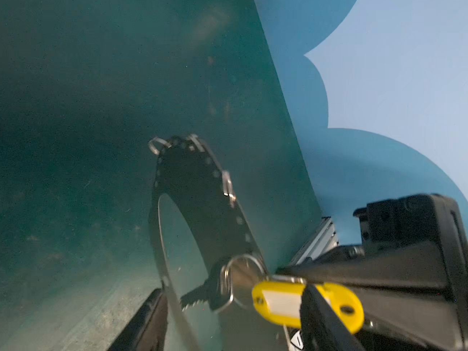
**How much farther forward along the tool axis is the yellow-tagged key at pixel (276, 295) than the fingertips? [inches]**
0.6

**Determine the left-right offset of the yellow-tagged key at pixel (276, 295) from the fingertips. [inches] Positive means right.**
0.9

